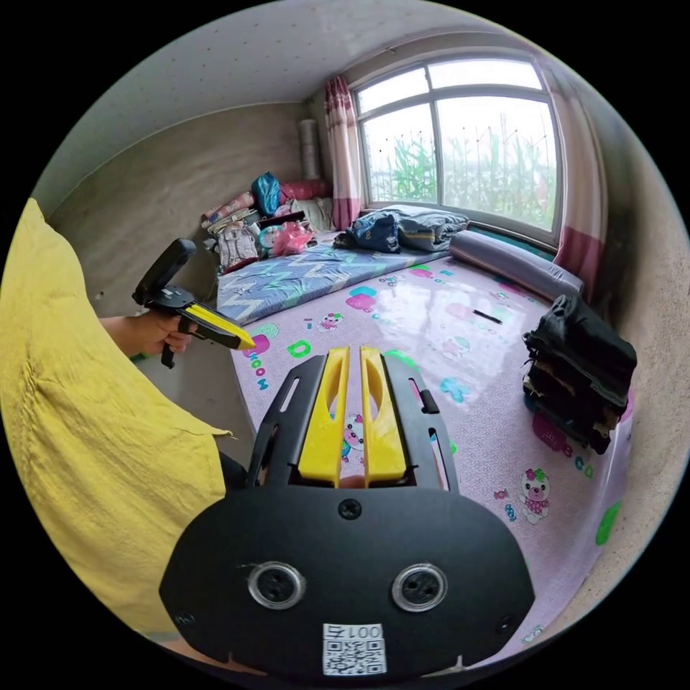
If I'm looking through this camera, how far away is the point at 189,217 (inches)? 75.6 inches
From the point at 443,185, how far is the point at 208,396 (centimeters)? 299.7 centimeters
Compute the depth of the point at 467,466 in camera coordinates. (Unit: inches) 14.4 inches
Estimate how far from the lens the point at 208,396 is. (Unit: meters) 1.474 meters
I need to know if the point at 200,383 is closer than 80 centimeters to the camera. no
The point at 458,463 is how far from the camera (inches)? 14.7 inches
